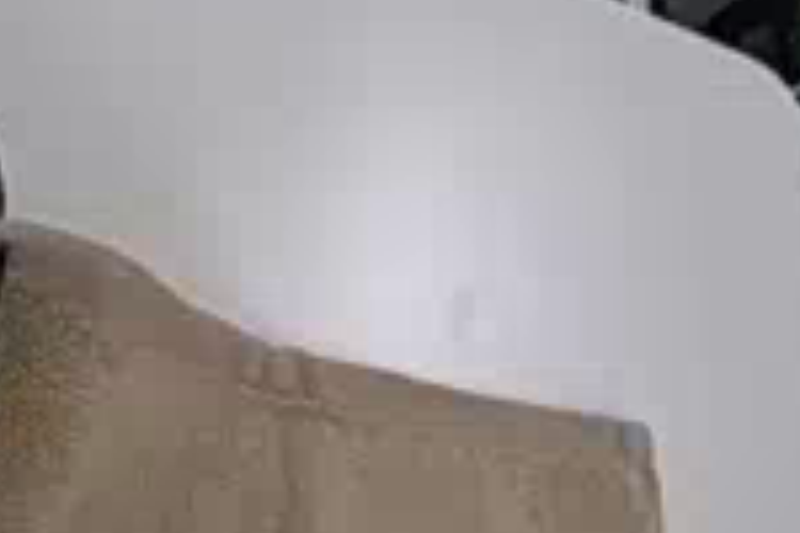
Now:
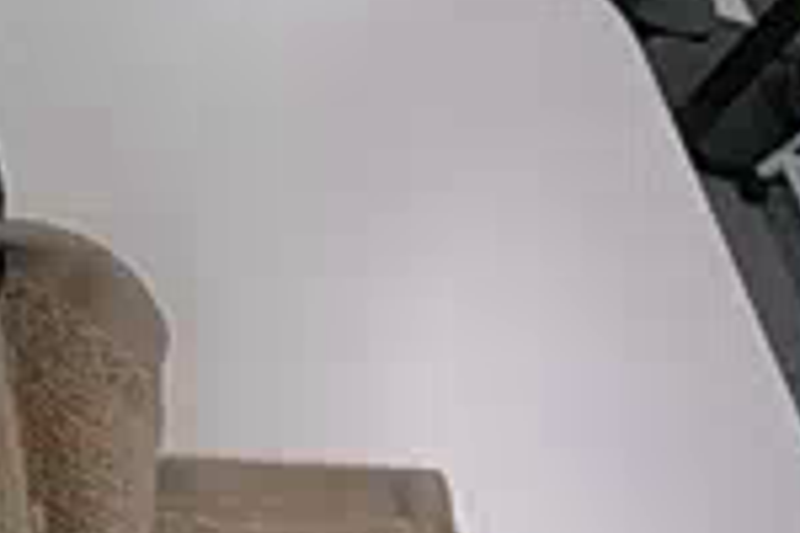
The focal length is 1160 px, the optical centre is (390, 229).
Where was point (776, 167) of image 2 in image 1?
hidden
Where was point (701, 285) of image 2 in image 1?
out of view
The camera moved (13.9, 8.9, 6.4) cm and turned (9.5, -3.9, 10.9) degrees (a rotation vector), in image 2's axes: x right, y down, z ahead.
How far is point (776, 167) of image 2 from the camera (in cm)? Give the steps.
Same point in image 1: hidden, so can't triangulate
Depth by eye: about 192.6 cm
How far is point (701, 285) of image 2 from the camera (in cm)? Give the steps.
Same point in image 1: out of view, so can't triangulate
Depth by eye: about 41.2 cm
